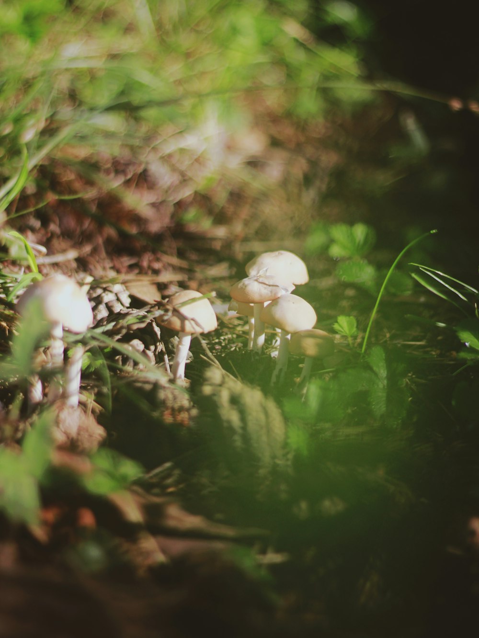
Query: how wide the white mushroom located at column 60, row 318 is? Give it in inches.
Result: 1.1 inches
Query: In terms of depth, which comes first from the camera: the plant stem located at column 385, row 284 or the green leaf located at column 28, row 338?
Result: the green leaf
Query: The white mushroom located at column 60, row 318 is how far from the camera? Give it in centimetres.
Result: 19.9 centimetres
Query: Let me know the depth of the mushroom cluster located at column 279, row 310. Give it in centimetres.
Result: 23.8 centimetres
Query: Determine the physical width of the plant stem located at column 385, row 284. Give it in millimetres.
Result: 2 millimetres
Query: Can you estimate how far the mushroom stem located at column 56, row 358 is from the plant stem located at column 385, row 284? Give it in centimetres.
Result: 14.9 centimetres
